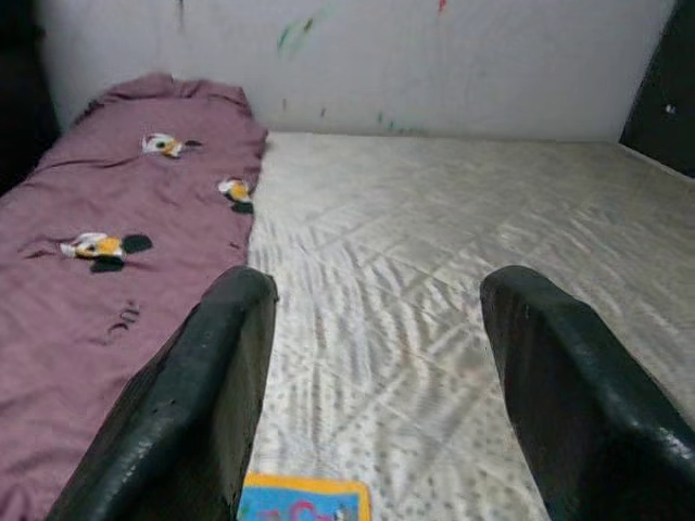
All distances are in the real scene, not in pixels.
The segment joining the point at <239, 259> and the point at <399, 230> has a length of 0.312 m.
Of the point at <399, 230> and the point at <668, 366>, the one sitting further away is the point at <399, 230>.
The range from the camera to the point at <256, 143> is 1.106 m.
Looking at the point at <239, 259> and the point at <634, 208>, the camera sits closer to the point at <239, 259>.
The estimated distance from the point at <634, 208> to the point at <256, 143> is 0.919 m.
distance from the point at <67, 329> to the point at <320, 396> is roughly 0.329 m
